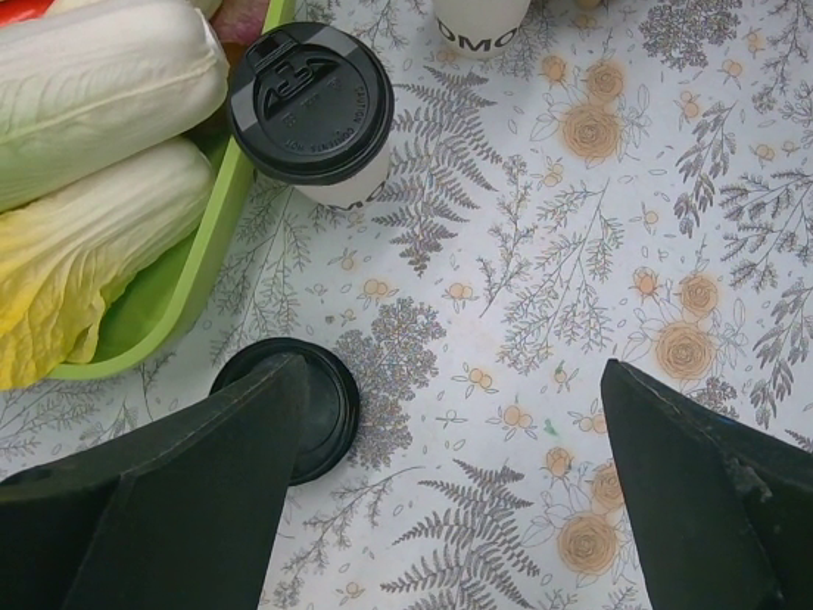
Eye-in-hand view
Question: The paper cup near 479,6 sideways from the fingers: how far?
Answer: Right 1.2 centimetres

Question: How far do I need to slide sideways to line up with the black lid near 310,109?
Answer: Left 7.9 centimetres

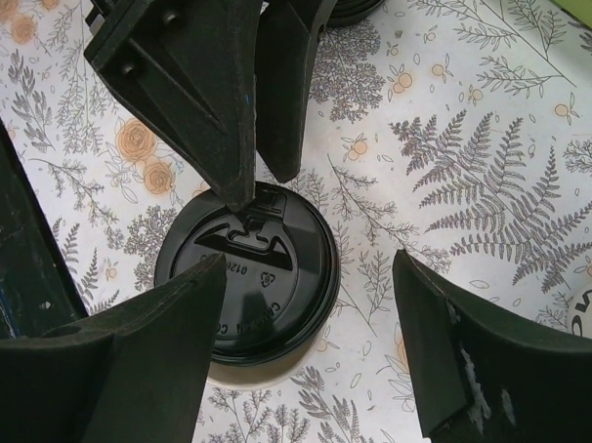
Question: The black lid near 278,247 sideways from the fingers: how far?
Answer: Left 1.4 centimetres

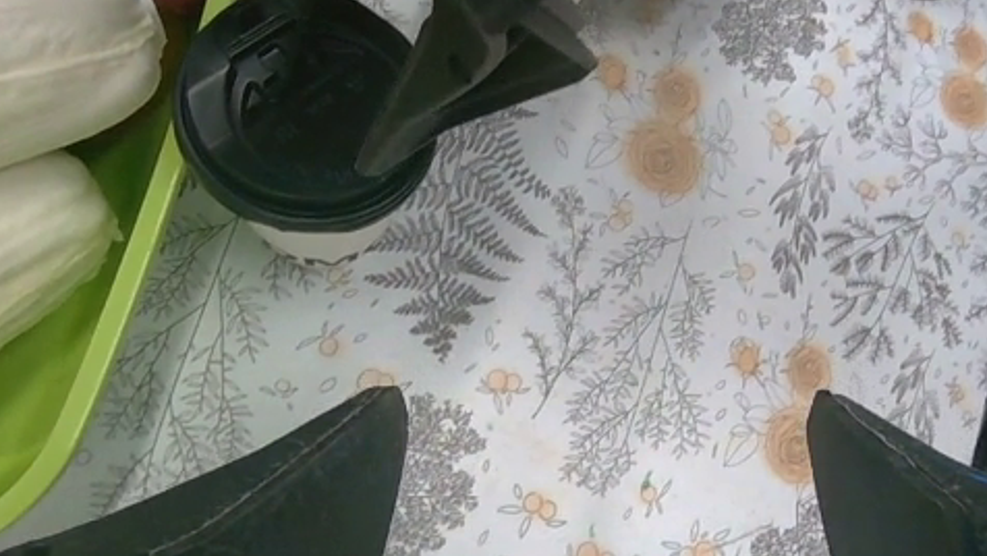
Question: The black lid sideways from the fingers: how far?
Answer: Left 11.3 centimetres

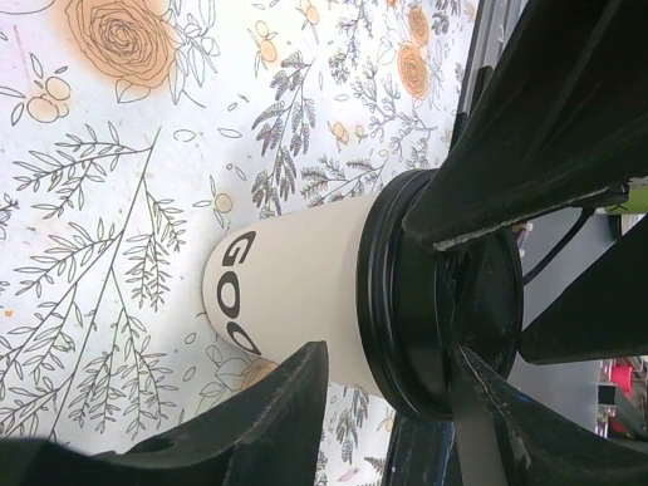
Question: The paper cup near 333,273 sideways from the fingers: how far?
Answer: Left 1.7 centimetres

